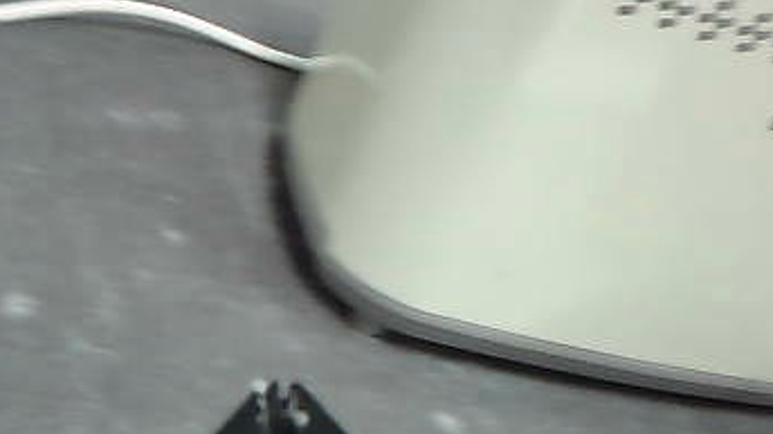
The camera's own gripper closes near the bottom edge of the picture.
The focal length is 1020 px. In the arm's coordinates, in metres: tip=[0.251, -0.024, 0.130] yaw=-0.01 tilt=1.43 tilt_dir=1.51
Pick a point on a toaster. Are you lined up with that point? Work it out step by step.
Toaster: at (643, 120)
Where the gripper would land if lowered straight down: below the picture
Error right in the picture ≈ 0.117 m
Error up in the picture ≈ 0.179 m
Picture right, in the arm's axes = (cos(yaw), sin(yaw)) = (cos(-0.01), sin(-0.01)) = (1.000, -0.010)
Picture up, in the arm's axes = (-sin(yaw), cos(yaw)) = (0.010, 1.000)
Move = error right × picture right + error up × picture up = 0.117 × (1.000, -0.010) + 0.179 × (0.010, 1.000) = (0.119, 0.178) m
Goal = tip + move = (0.251, -0.024) + (0.119, 0.178) = (0.370, 0.154) m
Distance to move = √(0.119² + 0.178²) = 0.214 m
Lined up (within 0.02 m)? 0.214 ≥ 0.02, so no
